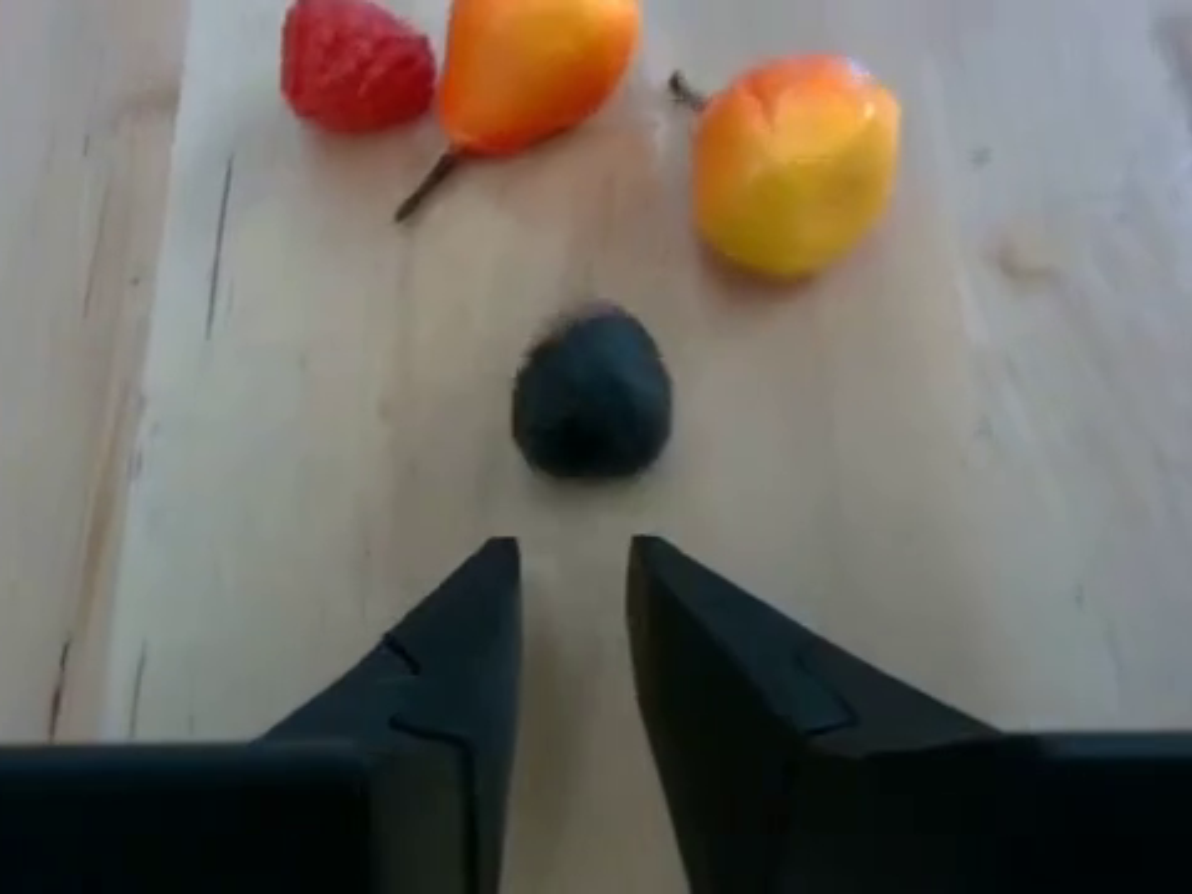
In reality, the small dark bumpy berry located at (594, 388) is 2.2 cm wide.
The estimated depth of the red berry located at (356, 53) from the camera is 13.3 cm.
The distance separating the small dark bumpy berry located at (594, 388) and the red berry located at (356, 53) is roughly 7.2 cm.
